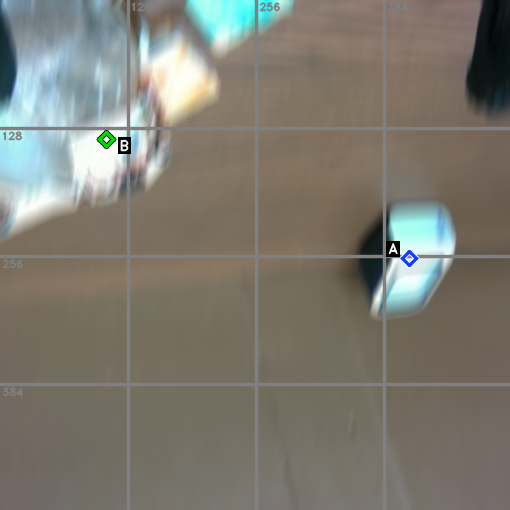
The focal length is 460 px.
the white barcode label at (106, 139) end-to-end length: 0.05 metres
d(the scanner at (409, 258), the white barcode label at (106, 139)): 0.41 metres
